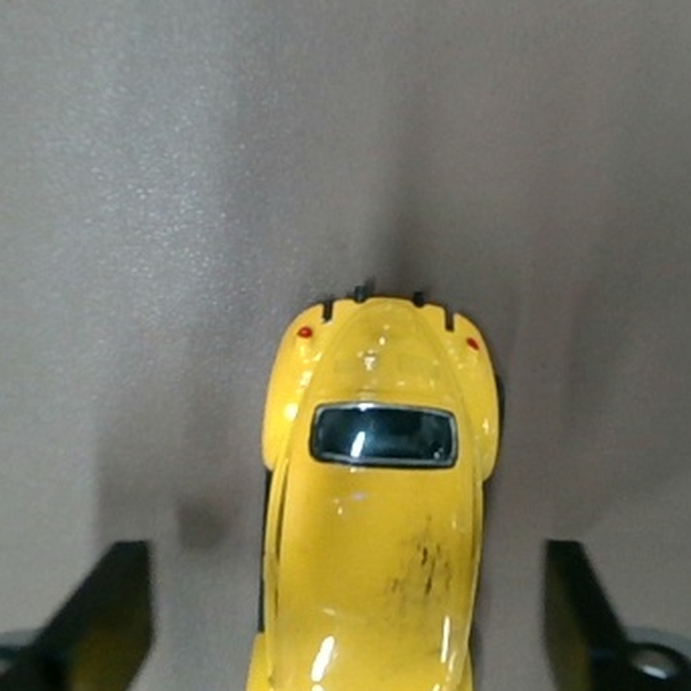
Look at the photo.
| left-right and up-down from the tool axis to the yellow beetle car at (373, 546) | 0.006 m right, then 0.016 m up |
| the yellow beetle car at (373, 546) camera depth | 0.137 m |
